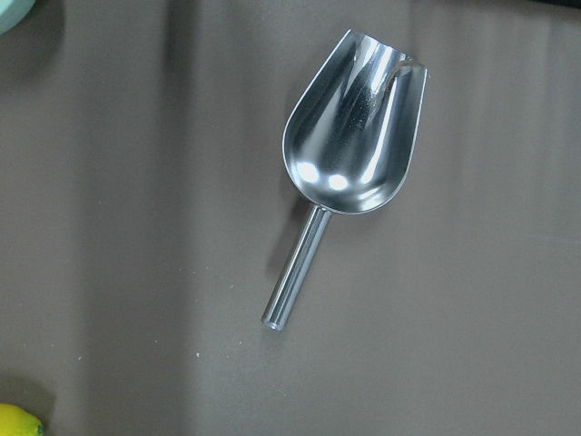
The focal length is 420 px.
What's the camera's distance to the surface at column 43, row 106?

328 mm

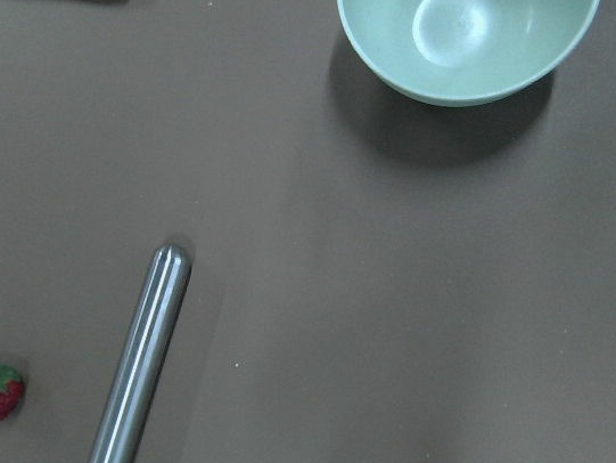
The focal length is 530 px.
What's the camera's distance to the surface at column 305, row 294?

327 mm

